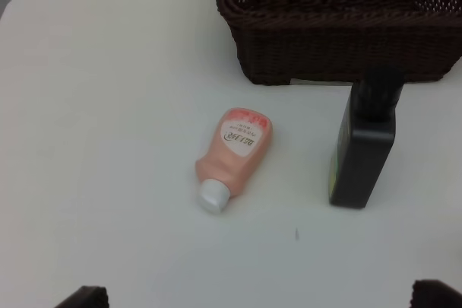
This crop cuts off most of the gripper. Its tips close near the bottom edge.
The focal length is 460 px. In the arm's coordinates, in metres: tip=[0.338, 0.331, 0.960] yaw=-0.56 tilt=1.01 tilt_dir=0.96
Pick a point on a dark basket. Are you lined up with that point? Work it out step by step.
Dark basket: pixel (305, 39)
Where the gripper would land, going straight down: below the image
Error right in the image ≈ 0.071 m
Error up in the image ≈ 0.339 m
Image right, in the arm's axes = (cos(yaw), sin(yaw)) = (cos(-0.56), sin(-0.56)) = (0.847, -0.531)
Image up, in the arm's axes = (-sin(yaw), cos(yaw)) = (0.531, 0.847)
Move = error right × image right + error up × image up = 0.071 × (0.847, -0.531) + 0.339 × (0.531, 0.847) = (0.240, 0.249) m
Goal = tip + move = (0.338, 0.331) + (0.240, 0.249) = (0.578, 0.580) m
Length of the move = √(0.240² + 0.249²) = 0.346 m
Lined up (within 0.02 m)? 0.346 ≥ 0.02, so no
